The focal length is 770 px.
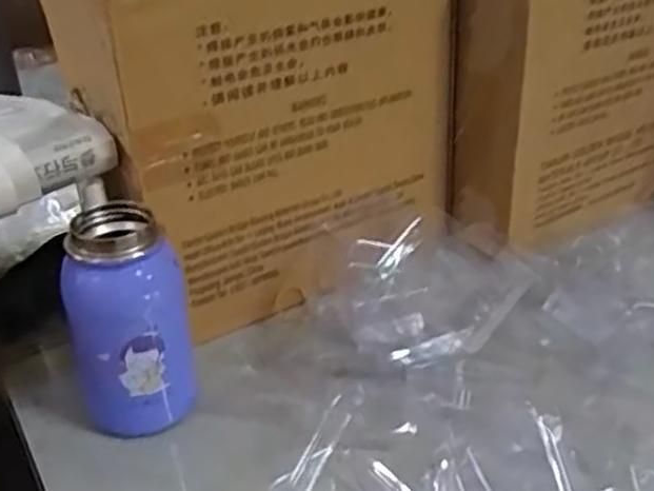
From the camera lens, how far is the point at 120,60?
0.481m

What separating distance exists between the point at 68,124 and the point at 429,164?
0.300 m

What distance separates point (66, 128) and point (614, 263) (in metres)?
0.438

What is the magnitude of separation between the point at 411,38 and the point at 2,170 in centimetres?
31.6

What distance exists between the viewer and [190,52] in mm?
498

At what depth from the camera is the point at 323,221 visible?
24.60 inches

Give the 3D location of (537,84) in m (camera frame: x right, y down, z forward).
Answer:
(0.167, -0.127, 0.607)

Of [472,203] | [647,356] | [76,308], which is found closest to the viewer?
[76,308]

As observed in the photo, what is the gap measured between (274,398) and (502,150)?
0.916ft

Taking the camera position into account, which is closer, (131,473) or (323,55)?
(131,473)

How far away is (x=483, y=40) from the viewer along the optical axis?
2.015ft

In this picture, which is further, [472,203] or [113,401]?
[472,203]

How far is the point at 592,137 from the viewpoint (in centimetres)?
67.5

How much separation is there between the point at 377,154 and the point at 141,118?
208 millimetres

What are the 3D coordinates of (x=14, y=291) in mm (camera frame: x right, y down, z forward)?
(-252, 37, 620)

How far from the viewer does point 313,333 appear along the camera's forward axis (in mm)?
593

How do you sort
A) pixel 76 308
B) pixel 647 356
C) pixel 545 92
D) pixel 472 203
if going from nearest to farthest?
pixel 76 308, pixel 647 356, pixel 545 92, pixel 472 203

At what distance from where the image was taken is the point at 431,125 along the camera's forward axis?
0.652 meters

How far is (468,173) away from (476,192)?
0.019 meters

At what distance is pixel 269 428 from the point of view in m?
0.507

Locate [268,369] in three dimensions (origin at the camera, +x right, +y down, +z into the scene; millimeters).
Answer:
(-43, 91, 563)

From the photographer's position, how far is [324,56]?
563 millimetres

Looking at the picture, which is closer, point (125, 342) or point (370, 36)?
point (125, 342)
